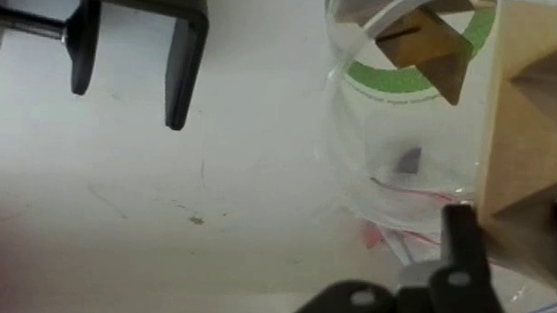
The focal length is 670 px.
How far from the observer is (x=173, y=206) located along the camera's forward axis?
0.365 metres

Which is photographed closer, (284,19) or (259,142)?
(284,19)

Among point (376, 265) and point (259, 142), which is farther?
point (376, 265)

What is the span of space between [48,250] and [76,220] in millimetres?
25

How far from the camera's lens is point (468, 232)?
0.145 meters

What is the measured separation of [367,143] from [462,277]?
23.5 centimetres

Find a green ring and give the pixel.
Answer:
[394,83]

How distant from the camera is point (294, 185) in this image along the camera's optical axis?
36.7 centimetres

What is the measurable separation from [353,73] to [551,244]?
13.1 centimetres

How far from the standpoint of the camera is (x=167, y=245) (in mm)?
383

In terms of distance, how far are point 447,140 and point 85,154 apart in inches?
7.14

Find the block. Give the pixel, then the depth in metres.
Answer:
[538, 110], 0.146 metres

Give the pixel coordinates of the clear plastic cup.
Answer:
[374,125]

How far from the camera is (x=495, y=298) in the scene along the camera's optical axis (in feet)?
0.379

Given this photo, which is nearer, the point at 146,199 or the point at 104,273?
the point at 146,199

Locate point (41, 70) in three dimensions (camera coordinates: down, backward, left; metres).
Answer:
(-0.036, -0.303, 0.097)

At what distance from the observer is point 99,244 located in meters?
0.374

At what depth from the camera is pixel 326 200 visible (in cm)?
37.8

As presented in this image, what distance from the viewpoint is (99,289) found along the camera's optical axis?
1.300 feet

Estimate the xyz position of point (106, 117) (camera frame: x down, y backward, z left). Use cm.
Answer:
(-1.7, -32.3, 7.6)
